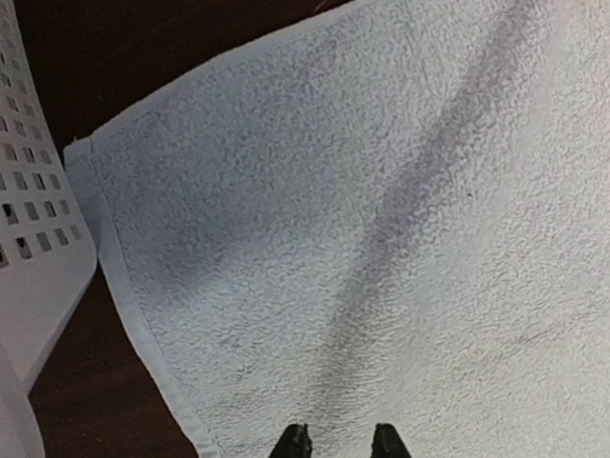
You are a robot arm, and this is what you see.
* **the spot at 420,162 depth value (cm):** 15.0
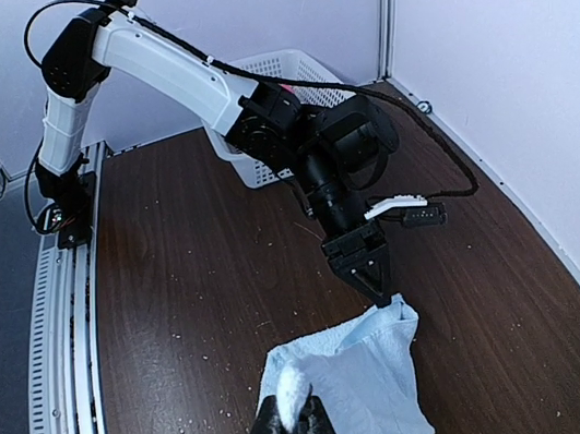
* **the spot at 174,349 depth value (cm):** 45.2
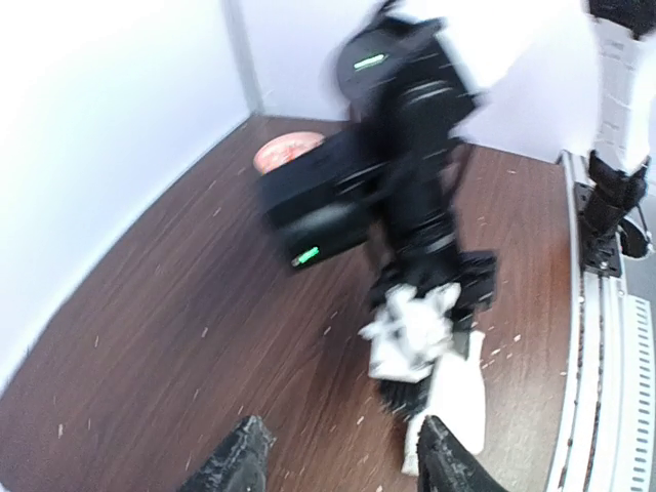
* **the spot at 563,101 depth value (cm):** 49.7
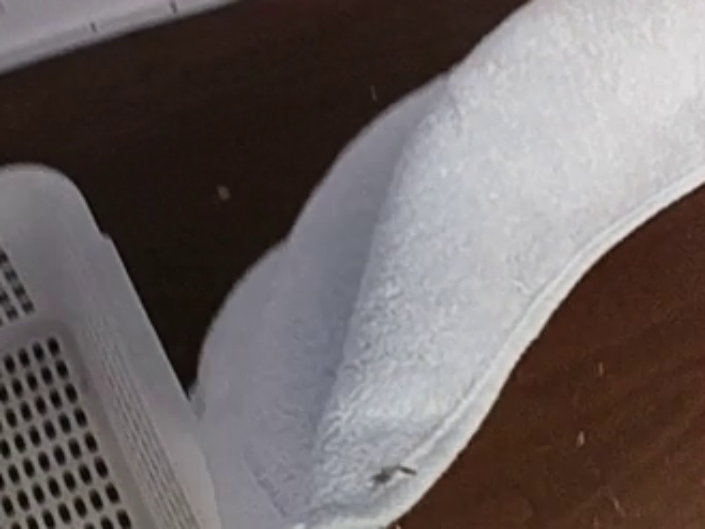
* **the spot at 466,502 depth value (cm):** 38.4
